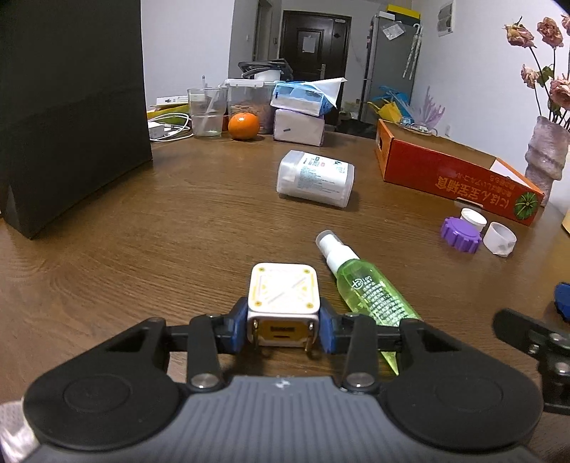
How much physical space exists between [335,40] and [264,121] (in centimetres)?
439.7

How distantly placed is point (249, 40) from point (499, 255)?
345.2cm

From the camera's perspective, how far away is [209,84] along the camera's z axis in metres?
2.37

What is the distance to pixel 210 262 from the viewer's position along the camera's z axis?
0.21 m

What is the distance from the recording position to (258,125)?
0.50 metres

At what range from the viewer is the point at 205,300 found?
175 mm

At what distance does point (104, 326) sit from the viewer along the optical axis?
142mm

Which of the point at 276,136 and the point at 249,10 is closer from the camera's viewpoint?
the point at 276,136

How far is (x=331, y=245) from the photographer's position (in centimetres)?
20.3

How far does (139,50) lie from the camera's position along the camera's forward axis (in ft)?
0.92

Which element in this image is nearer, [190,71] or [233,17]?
[233,17]

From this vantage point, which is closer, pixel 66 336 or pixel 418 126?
pixel 66 336

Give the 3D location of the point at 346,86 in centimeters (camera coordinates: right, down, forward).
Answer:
(108.1, -261.4, 400.2)

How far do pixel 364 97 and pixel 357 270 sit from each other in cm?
304.7

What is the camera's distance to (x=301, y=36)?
3587mm

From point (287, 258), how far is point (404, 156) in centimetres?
26.1

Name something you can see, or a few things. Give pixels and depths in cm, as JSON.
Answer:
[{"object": "green spray bottle", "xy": [360, 281], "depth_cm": 16.3}]

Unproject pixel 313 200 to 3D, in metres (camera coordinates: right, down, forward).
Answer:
(0.033, -0.042, 0.298)
